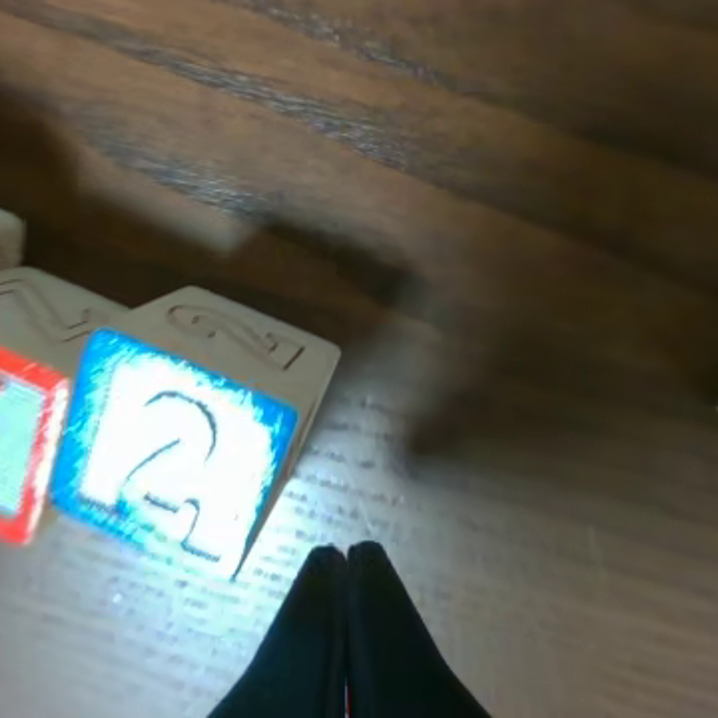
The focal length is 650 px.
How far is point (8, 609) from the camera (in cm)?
14.1
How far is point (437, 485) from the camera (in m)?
0.114
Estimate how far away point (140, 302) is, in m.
0.114
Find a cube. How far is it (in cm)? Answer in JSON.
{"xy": [204, 377], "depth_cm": 8.3}
